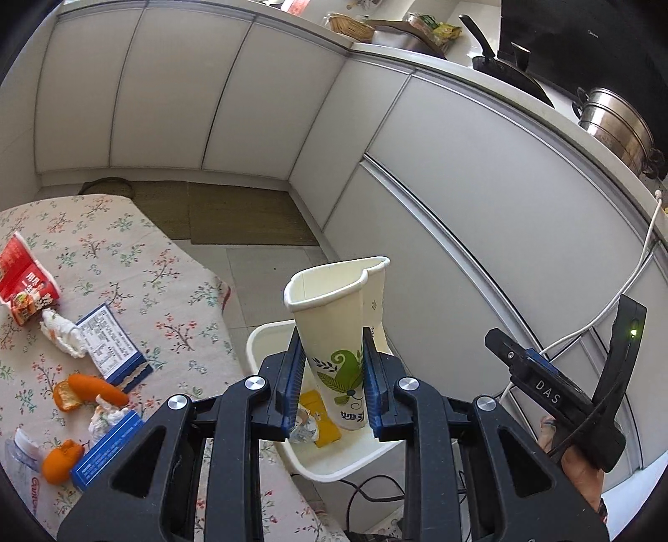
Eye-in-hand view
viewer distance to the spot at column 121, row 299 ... 25.1 cm.
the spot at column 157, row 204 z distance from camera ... 74.7 cm.
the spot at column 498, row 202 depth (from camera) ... 42.8 cm.
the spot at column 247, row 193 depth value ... 104.6 cm.
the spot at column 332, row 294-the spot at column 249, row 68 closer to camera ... The spot at column 332, row 294.
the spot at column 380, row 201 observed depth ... 68.7 cm.
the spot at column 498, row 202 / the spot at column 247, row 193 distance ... 96.5 cm.
